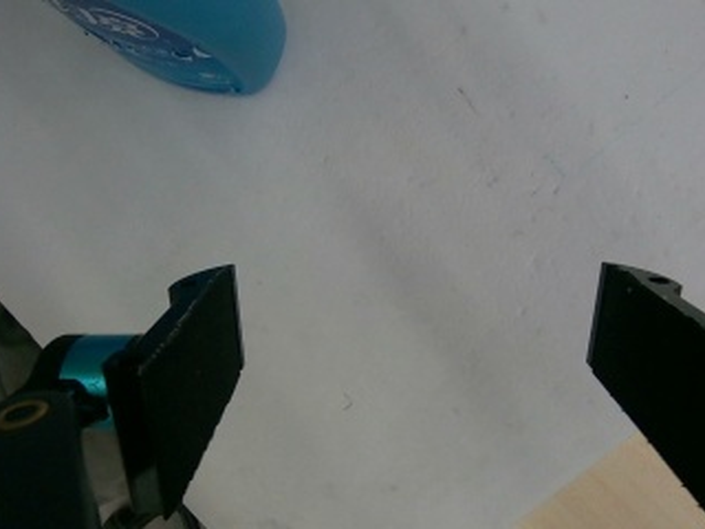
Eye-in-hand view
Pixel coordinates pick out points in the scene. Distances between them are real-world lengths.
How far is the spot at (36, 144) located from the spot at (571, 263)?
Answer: 26.4 cm.
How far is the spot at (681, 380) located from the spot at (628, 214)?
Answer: 17.5 cm.
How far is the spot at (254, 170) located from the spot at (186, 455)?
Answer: 16.9 cm.
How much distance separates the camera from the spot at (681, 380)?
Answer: 7.5 cm.
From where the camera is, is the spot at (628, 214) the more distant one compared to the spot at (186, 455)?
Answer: Yes.
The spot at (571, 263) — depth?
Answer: 22.8 cm.
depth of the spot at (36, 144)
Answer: 23.3 cm.
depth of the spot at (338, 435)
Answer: 24.1 cm.
